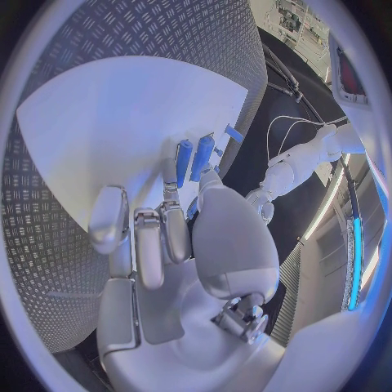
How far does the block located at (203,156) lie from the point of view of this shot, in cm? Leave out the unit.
14.8
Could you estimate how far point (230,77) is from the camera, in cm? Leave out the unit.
13.8
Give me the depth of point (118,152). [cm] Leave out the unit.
7.3
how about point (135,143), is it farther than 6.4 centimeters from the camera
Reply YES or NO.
YES
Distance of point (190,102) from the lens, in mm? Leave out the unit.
107
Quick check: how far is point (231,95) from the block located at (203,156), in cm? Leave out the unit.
12.8
